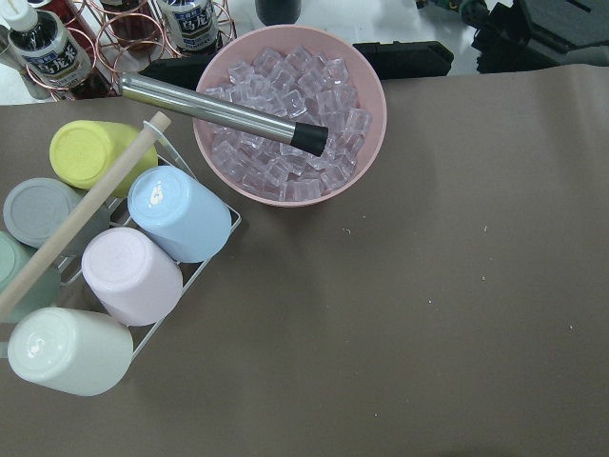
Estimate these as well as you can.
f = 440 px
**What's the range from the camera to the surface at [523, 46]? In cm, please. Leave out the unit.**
57.4

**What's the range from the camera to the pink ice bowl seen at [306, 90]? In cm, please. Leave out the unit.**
49.2

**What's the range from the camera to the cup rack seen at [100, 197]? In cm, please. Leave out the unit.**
35.2

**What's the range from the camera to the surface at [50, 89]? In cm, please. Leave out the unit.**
58.2

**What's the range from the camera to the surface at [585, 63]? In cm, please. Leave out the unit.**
60.7

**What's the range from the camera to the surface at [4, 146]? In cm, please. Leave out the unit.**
53.7

